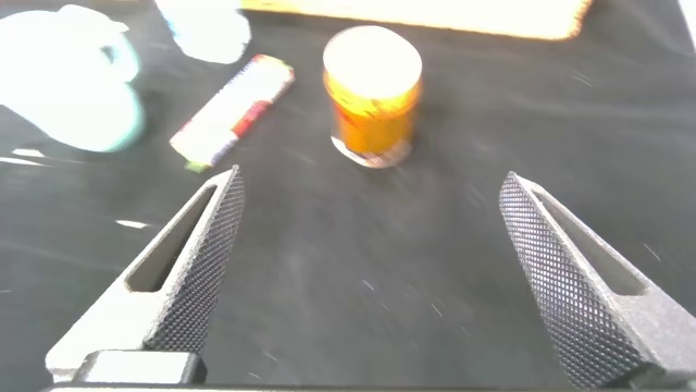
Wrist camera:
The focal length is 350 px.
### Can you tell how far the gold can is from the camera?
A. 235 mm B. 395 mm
A. 235 mm

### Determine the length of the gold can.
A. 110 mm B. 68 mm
A. 110 mm

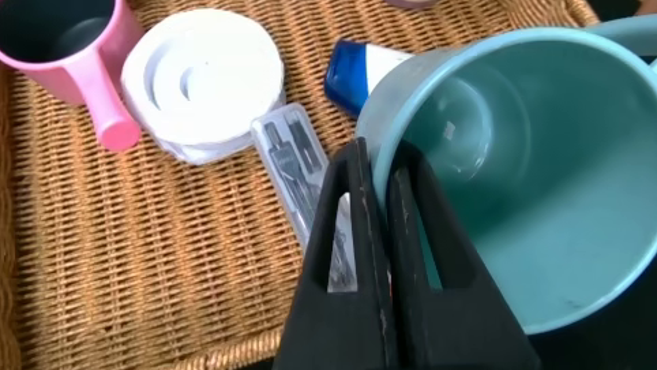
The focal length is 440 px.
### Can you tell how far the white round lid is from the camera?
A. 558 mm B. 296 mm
B. 296 mm

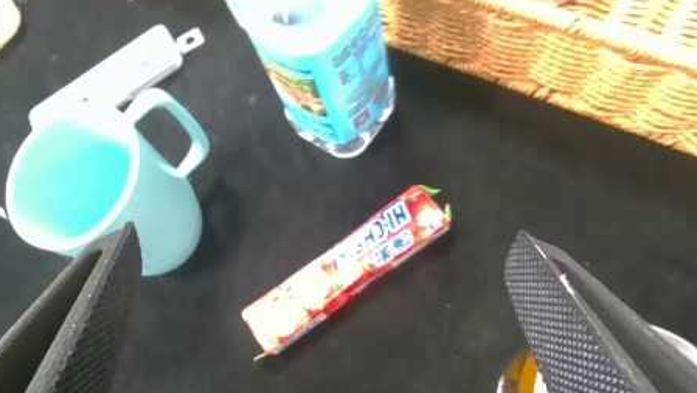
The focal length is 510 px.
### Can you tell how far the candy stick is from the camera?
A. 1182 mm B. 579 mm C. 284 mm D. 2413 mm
C. 284 mm

